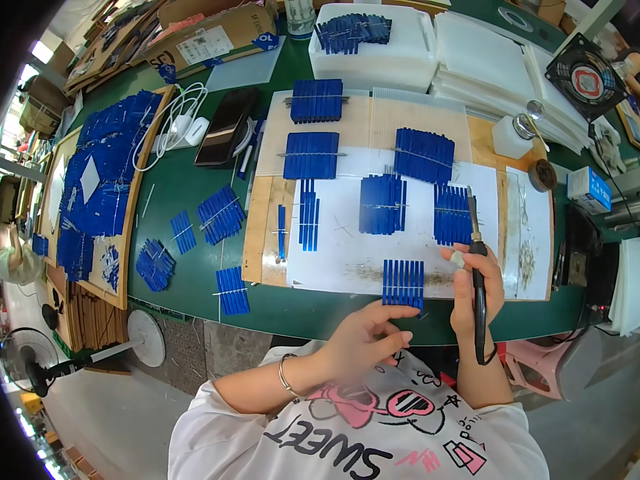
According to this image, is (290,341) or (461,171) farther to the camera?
(290,341)

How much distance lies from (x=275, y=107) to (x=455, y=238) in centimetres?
33.7

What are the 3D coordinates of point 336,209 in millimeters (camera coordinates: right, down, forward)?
(21, -39, 320)

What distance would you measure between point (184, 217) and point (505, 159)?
54.7 centimetres

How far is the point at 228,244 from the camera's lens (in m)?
0.369

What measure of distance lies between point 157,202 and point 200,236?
0.138m

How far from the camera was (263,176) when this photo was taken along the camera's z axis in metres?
0.341

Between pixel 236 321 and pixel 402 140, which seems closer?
pixel 402 140

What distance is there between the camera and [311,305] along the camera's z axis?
33.9 cm

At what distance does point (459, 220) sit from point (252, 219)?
0.943 ft

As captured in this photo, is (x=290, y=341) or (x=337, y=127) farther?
(x=290, y=341)

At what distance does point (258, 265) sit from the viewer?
13.02 inches

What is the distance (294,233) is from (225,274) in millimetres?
135

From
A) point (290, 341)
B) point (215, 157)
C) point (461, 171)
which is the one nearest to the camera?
point (461, 171)

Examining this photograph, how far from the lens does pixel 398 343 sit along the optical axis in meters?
0.251

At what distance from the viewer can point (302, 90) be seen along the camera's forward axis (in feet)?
1.048

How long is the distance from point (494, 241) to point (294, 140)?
0.318 m

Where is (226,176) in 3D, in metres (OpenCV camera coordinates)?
(-0.157, -0.105, 0.378)

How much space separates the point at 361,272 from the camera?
310 mm

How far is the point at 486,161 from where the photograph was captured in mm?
303

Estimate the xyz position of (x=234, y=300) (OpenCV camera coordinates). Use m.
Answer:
(-0.135, 0.091, 0.358)

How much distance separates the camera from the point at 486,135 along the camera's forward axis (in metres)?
0.305

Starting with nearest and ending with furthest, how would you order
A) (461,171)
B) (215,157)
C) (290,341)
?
(461,171) < (215,157) < (290,341)
